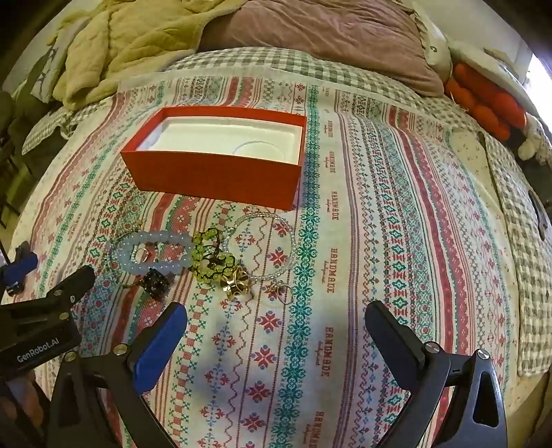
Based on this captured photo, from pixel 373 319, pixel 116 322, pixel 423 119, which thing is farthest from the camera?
pixel 423 119

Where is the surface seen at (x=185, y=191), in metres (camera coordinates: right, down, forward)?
(-0.092, -0.051, 0.197)

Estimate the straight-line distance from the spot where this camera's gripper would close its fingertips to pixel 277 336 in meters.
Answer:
0.040

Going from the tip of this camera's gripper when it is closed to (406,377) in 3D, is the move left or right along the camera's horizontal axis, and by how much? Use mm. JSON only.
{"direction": "right", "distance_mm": 50}

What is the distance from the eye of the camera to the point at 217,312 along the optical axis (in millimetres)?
155

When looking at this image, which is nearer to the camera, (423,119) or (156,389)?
(156,389)

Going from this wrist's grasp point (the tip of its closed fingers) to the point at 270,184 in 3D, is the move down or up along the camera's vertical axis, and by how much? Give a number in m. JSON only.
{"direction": "up", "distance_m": 0.086}

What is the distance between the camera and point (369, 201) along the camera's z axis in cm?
21.5

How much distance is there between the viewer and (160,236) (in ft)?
0.589

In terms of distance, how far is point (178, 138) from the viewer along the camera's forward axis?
7.71 inches

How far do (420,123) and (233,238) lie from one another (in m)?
0.429

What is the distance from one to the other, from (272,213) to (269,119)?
110 mm

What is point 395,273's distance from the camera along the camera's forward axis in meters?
0.178

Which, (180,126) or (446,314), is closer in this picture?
(446,314)

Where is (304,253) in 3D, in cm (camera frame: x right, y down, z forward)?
(2.4, 1.0, 18.5)

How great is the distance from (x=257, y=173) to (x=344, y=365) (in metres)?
0.169

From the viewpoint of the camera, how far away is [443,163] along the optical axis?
0.273 meters

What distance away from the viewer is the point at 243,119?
0.208m

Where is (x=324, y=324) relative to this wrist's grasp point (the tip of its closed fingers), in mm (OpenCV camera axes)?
(36, 29, 28)

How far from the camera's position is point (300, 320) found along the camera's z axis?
0.520 ft

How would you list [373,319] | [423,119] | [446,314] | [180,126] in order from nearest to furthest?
1. [373,319]
2. [446,314]
3. [180,126]
4. [423,119]

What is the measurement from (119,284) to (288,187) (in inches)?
7.00

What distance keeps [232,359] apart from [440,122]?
0.545 m

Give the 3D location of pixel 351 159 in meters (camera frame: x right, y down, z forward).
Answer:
(0.096, -0.107, 0.247)

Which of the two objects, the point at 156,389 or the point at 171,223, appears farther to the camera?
the point at 171,223

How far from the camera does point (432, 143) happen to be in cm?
29.6

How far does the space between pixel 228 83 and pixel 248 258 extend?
0.347 meters
